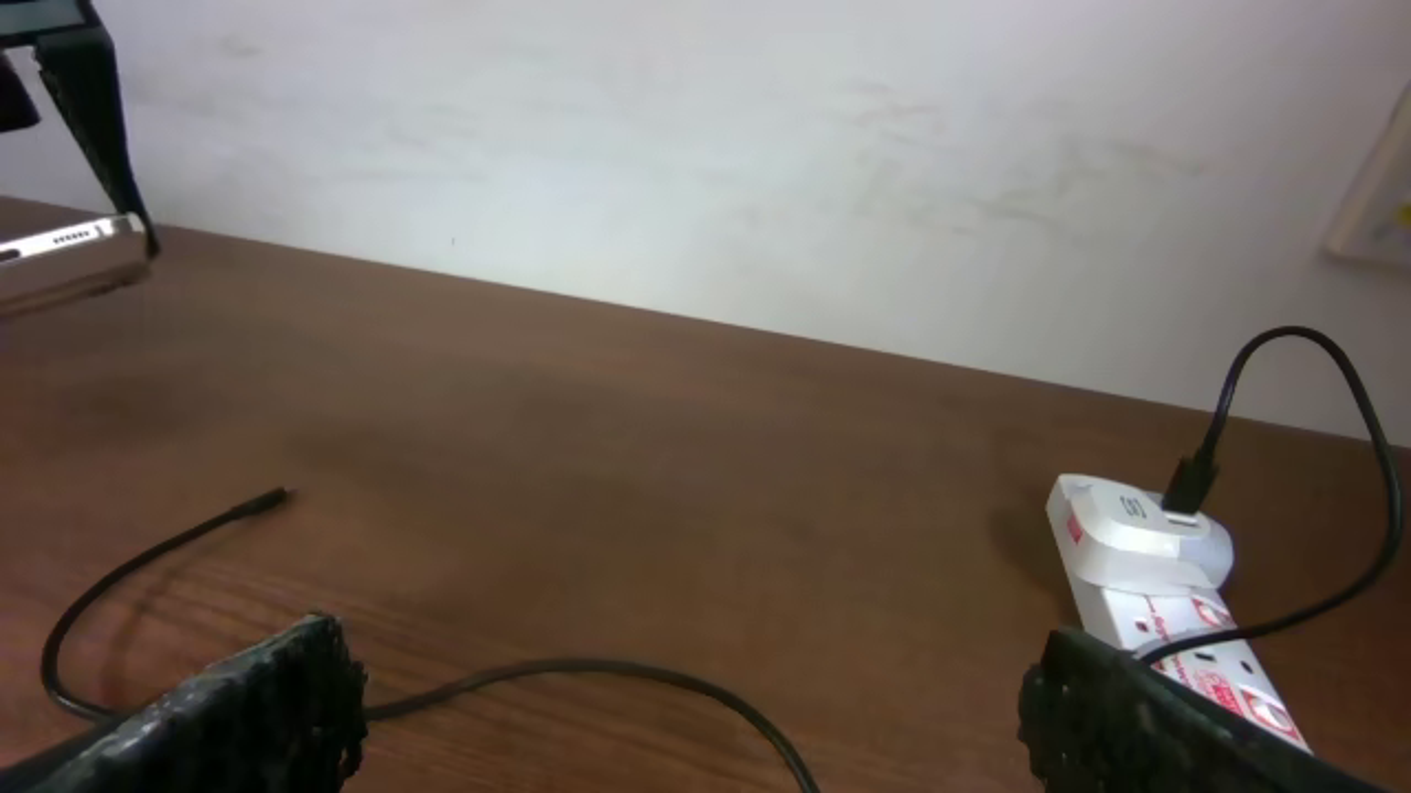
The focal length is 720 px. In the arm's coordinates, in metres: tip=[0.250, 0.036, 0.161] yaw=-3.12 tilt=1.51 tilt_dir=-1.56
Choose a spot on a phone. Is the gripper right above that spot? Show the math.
Phone: pixel (71, 263)
Where the gripper would land: below the picture
Error right in the picture ≈ -0.202 m
Error up in the picture ≈ 0.152 m
Picture right, in the arm's axes = (cos(yaw), sin(yaw)) = (cos(-3.12), sin(-3.12)) = (-1.000, -0.022)
Picture up, in the arm's axes = (-sin(yaw), cos(yaw)) = (0.022, -1.000)
Move = error right * picture right + error up * picture up = -0.202 * (-1.000, -0.022) + 0.152 * (0.022, -1.000) = (0.205, -0.148) m
New position = tip + move = (0.250, 0.036) + (0.205, -0.148) = (0.455, -0.112) m
Distance to move = sqrt(0.205^2 + (-0.148)^2) = 0.253 m
Lined up (within 0.02 m)? 0.253 >= 0.02, so no
